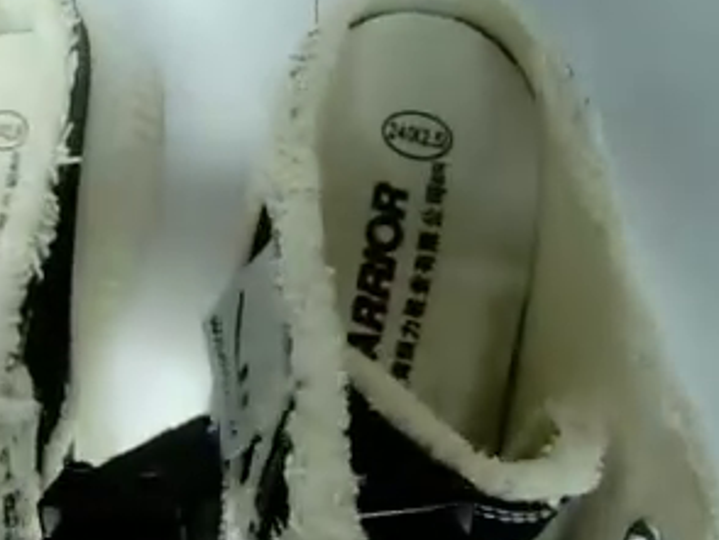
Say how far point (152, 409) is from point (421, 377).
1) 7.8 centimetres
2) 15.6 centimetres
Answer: 1
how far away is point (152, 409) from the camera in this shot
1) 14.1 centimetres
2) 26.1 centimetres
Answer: 1
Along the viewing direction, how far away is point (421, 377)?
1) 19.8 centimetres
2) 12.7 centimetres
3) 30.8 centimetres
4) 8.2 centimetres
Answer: 2
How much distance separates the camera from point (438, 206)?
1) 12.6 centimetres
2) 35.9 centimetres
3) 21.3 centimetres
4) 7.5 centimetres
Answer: 1
